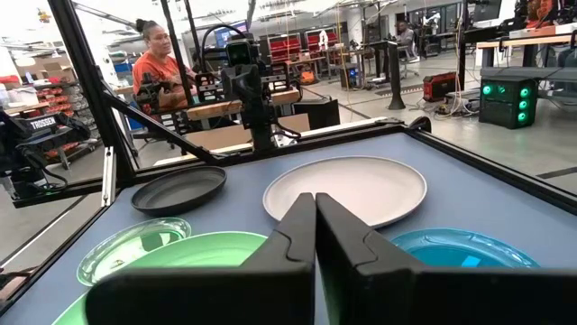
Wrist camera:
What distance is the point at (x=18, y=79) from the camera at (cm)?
367.2

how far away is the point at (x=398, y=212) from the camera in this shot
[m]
0.408

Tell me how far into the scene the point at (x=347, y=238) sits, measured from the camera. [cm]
7.1

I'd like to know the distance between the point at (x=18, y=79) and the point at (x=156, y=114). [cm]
307.4

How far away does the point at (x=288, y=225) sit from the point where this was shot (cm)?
7.7

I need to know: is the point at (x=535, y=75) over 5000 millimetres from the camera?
no

